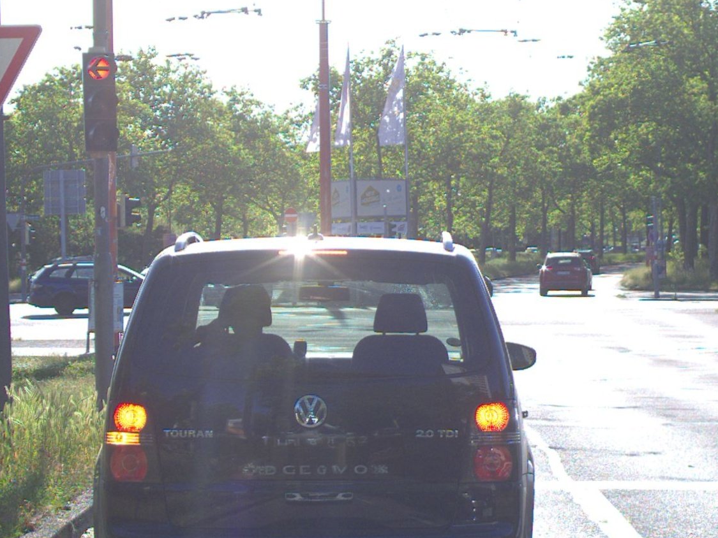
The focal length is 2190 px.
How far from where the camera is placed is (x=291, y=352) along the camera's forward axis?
9.68 meters

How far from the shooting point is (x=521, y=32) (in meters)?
36.3

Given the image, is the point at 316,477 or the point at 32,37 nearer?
the point at 316,477

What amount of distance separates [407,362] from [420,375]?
0.28 feet

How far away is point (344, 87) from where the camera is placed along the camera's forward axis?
7949 cm

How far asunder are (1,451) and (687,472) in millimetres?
5270

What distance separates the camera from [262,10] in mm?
32761

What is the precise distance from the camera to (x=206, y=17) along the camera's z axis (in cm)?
3329

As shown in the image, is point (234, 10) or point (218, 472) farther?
point (234, 10)

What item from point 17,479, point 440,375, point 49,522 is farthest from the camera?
point 17,479

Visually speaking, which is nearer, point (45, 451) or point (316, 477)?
point (316, 477)

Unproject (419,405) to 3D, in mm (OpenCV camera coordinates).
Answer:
(221, 494, 7959)

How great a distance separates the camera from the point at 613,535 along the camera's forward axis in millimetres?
12406

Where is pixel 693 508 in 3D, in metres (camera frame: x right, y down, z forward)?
(2.11, 1.50, 13.74)

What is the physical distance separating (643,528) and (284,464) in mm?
5042

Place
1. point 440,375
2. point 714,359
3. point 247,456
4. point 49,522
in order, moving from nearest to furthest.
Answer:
point 247,456
point 440,375
point 49,522
point 714,359

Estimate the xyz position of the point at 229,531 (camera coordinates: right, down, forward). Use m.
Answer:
(-0.46, 0.93, 7.79)

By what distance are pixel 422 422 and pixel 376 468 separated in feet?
0.79

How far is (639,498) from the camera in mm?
14197

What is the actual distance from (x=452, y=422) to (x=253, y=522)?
2.67 feet

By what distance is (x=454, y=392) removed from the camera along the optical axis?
7.92m

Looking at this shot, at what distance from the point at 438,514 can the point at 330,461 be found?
17.3 inches

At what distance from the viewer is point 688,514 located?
1333 cm
